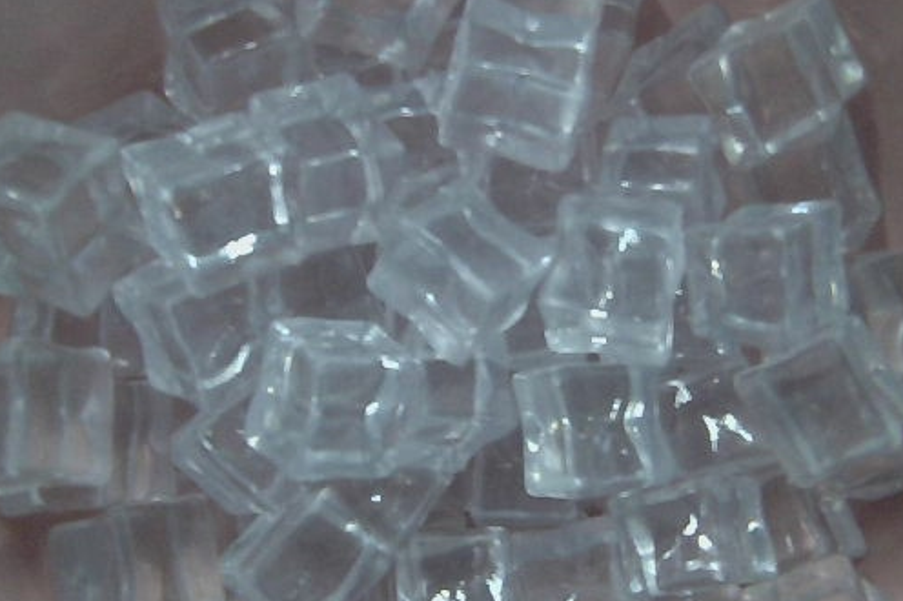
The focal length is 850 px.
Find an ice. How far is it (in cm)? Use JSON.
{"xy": [135, 567], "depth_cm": 15.8}
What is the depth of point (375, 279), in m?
0.15
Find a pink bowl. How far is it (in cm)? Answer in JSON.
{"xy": [33, 22], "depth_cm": 14.0}
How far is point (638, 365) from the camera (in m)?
0.16
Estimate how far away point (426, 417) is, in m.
0.16
